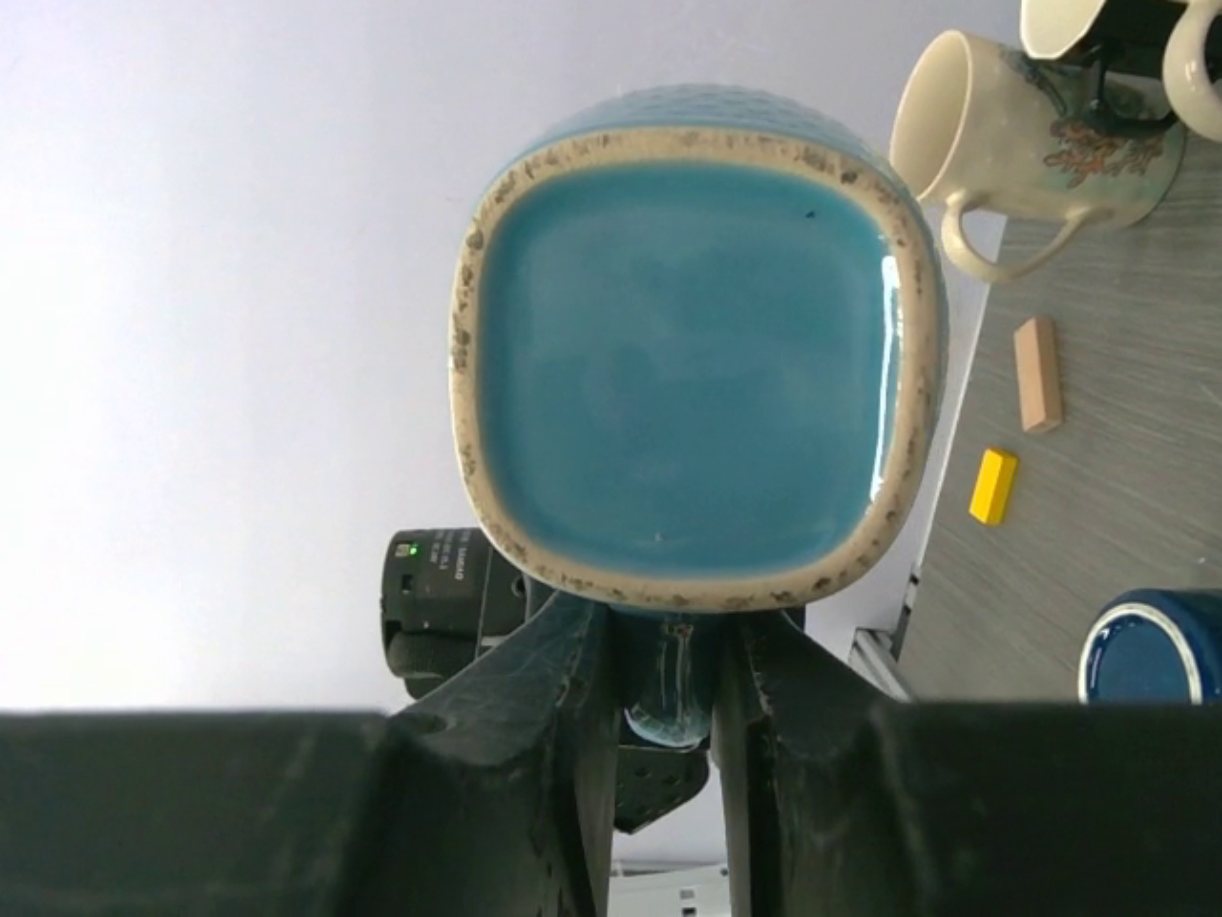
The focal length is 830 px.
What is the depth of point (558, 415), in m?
0.085
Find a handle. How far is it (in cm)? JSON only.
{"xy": [1211, 119], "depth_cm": 29.5}
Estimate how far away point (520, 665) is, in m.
0.090
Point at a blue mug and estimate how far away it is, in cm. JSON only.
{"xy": [1182, 644], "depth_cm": 30.5}
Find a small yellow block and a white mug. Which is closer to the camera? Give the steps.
Small yellow block: at (991, 488), depth ~ 58.7 cm
White mug: at (991, 148), depth ~ 42.8 cm
Compare the depths: 42.8 < 58.7
Answer: white mug
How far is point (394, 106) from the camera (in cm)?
60.9
